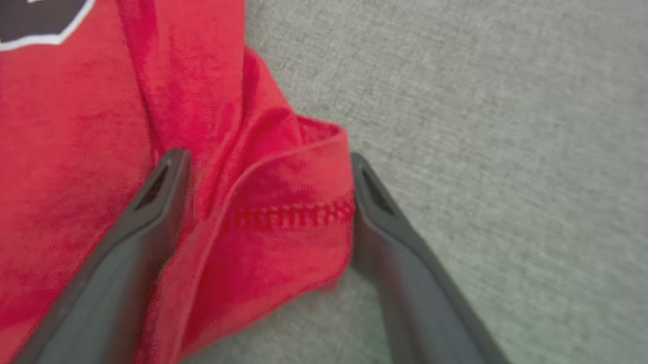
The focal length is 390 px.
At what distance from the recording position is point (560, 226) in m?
0.102

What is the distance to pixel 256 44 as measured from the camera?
0.115 m

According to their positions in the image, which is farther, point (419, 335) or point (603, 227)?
point (603, 227)

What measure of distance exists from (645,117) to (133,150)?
0.146 m

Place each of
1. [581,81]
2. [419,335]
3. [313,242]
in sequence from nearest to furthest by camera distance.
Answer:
[419,335] → [313,242] → [581,81]

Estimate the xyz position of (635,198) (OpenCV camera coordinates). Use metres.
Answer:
(0.080, 0.004, 0.109)

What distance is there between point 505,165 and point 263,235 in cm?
6.6

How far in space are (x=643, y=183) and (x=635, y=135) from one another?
16 mm

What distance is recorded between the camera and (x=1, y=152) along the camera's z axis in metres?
0.081

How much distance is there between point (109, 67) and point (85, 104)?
0.039 ft

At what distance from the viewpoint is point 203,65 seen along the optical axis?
0.329 feet

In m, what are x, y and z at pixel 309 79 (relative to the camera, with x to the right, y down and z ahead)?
(-0.004, -0.031, 0.112)

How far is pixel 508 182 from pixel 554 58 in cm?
5.1

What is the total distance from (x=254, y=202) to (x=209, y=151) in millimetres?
19

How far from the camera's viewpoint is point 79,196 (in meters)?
0.082

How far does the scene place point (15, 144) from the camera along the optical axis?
82 mm

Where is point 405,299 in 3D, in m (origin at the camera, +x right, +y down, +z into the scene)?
(0.014, 0.021, 0.073)

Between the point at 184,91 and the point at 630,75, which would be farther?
the point at 630,75

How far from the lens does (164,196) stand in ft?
0.264

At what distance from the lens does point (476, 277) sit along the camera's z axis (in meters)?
0.094

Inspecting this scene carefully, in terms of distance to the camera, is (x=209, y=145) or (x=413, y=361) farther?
(x=209, y=145)

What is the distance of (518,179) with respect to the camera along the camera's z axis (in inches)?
4.18

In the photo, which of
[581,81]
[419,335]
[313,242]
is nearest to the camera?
[419,335]
